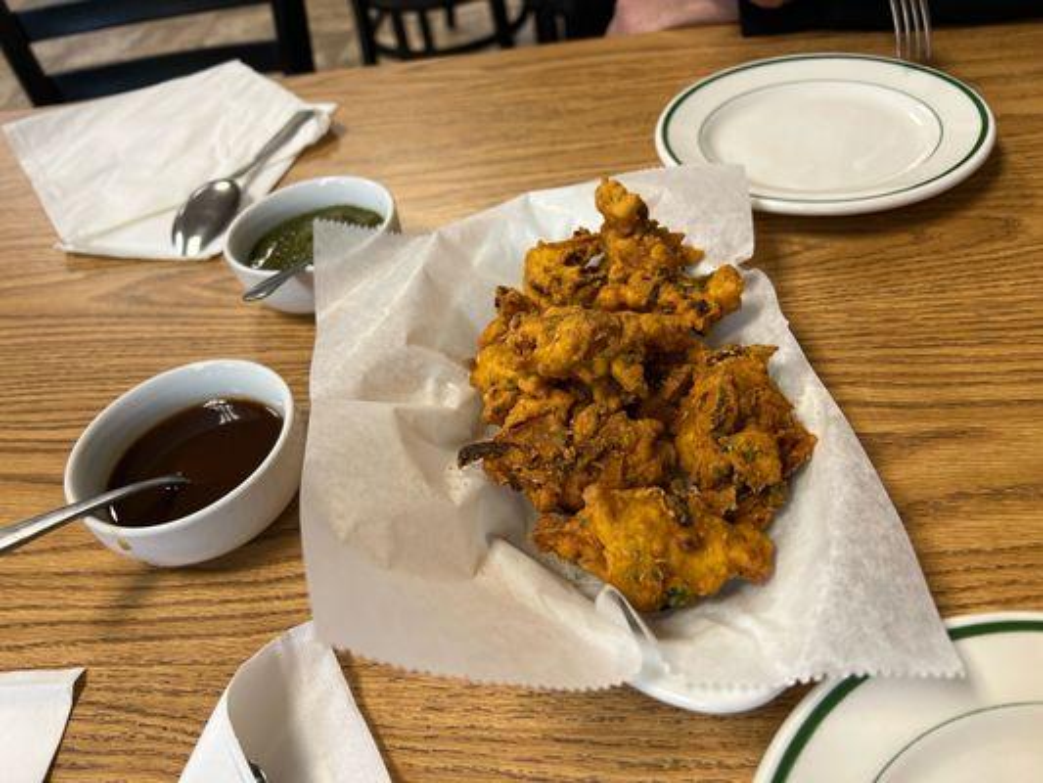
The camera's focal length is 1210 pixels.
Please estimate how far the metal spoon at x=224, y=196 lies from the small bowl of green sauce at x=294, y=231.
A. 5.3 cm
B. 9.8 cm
B.

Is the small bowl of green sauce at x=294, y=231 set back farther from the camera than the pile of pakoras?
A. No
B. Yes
B.

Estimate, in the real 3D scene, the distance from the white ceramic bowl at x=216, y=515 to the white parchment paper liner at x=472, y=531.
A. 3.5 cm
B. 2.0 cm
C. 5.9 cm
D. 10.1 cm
D.

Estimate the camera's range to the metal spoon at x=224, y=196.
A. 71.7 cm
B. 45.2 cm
A.

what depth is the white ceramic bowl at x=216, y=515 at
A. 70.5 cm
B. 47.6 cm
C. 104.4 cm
B.

